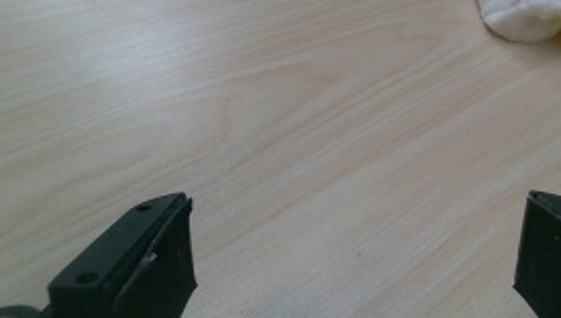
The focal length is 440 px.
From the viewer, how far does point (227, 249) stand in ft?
0.505

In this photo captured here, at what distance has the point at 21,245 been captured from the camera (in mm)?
149

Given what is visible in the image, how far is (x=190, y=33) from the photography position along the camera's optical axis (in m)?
0.235

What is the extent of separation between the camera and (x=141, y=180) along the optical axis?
17.1cm

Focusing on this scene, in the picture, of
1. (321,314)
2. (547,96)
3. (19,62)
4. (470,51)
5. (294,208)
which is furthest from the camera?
(470,51)

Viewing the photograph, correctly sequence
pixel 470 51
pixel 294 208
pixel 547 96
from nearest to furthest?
pixel 294 208
pixel 547 96
pixel 470 51

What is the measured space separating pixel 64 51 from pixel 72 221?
0.096m

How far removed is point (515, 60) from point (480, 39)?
0.079 ft

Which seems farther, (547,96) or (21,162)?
(547,96)

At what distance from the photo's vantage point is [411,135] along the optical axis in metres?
0.201

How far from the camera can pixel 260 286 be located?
5.74 inches

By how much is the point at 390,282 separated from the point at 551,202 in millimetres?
77

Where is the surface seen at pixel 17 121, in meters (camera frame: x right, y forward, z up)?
(-0.104, 0.185, 0.015)

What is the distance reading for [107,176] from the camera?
0.170 m

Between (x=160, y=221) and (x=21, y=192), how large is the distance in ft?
0.340

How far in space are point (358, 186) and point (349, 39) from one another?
103 mm

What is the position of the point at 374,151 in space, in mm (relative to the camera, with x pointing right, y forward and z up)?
(41, 192, 3)

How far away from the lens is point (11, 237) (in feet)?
0.494

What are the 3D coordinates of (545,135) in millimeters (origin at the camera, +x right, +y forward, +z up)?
(131, 210, 12)

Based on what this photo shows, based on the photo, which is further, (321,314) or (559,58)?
(559,58)

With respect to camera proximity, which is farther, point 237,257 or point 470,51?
point 470,51

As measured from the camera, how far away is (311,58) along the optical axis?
23.2cm

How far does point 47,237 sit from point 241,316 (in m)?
0.071
